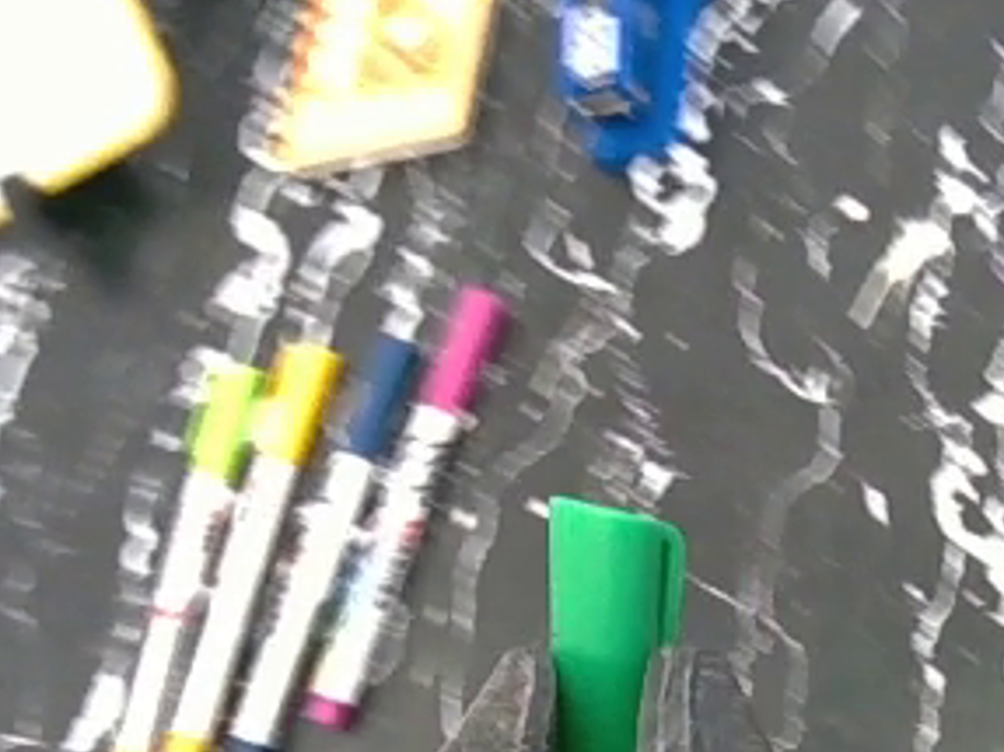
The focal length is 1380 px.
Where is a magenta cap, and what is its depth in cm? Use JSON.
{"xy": [481, 316], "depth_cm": 43.4}
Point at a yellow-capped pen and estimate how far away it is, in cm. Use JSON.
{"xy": [285, 428], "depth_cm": 45.2}
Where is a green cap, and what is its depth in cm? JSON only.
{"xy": [610, 561], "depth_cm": 14.2}
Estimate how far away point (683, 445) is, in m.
0.393
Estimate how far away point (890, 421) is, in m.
0.368
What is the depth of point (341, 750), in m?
0.402
